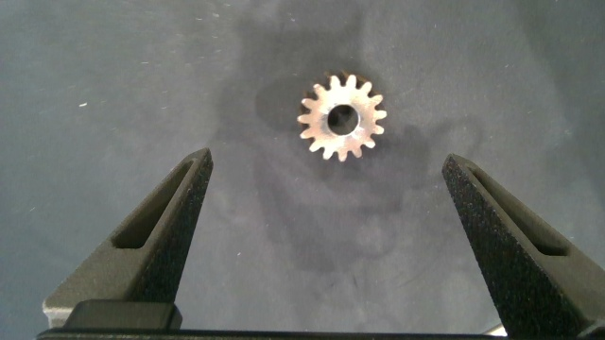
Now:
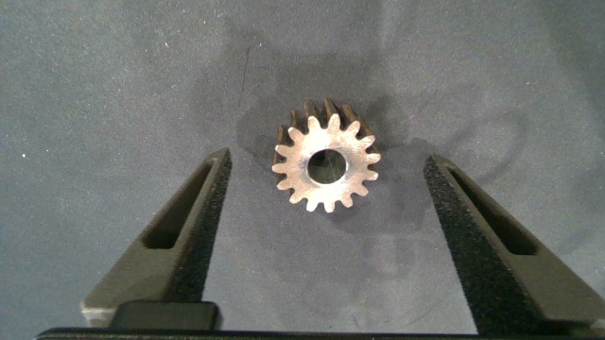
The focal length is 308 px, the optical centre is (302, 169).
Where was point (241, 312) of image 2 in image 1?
[254, 265]
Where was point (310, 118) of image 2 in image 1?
[332, 77]
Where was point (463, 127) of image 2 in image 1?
[453, 102]
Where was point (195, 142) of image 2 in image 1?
[229, 101]
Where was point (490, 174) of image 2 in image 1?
[475, 144]
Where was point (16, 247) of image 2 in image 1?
[63, 190]
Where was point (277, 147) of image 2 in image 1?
[304, 101]
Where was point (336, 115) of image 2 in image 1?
[352, 76]
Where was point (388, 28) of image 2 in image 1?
[395, 14]
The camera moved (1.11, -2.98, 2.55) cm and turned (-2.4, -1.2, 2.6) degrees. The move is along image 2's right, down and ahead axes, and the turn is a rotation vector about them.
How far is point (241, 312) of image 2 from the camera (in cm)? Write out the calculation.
Match in image 1: (254, 265)
Lens distortion: small
Corrected for the turn = (254, 265) rotated by (2.4, 1.2, -2.6) degrees = (265, 253)
Parallax in y = 253 − 312 = -59 px
Pixels from centre = 253 − 169 = 84 px
Depth = (focal length × move down − pixels from centre × move ahead) ÷ parallax = (308 × (-2.98) − 84 × 2.55) ÷ (-59) = (-917.84 − 214.2) ÷ (-59) = -1132.04 ÷ (-59) = 19.2 cm
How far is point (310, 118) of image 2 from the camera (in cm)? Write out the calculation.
Match in image 1: (332, 77)
Lens distortion: small
Corrected for the turn = (332, 77) rotated by (2.4, 1.2, -2.6) degrees = (334, 61)
Parallax in y = 61 − 118 = -57 px
Pixels from centre = 61 − 169 = -108 px
Depth = (focal length × move down − pixels from centre × move ahead) ÷ parallax = (308 × (-2.98) − (-108) × 2.55) ÷ (-57) = (-917.84 − (-275.4)) ÷ (-57) = -642.44 ÷ (-57) = 11.3 cm
